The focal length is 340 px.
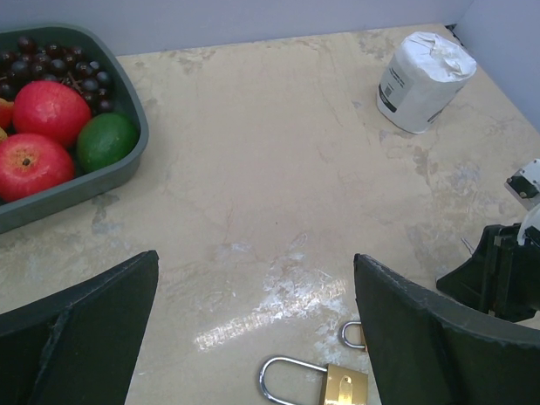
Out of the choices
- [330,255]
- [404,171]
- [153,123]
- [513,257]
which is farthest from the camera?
[404,171]

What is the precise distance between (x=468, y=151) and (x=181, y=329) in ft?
1.733

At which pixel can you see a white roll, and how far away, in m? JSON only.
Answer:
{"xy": [422, 81], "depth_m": 0.484}

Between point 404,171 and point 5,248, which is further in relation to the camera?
point 404,171

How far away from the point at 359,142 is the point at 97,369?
0.498 m

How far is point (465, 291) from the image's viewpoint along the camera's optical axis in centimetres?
38.5

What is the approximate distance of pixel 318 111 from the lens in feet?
1.805

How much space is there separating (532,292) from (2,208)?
50.4cm

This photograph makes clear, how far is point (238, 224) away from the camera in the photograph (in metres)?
0.428

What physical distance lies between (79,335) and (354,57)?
2.173ft

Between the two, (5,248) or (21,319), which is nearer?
(21,319)

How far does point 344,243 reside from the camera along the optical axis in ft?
1.454

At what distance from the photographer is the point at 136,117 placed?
0.408m

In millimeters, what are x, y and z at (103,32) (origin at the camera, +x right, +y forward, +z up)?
(-241, 491, 245)

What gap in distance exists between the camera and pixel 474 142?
584mm

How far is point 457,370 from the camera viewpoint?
6.6 cm

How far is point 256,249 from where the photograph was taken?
41.7 centimetres

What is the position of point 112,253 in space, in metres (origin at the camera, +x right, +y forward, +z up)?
(-0.177, 0.383, -0.058)
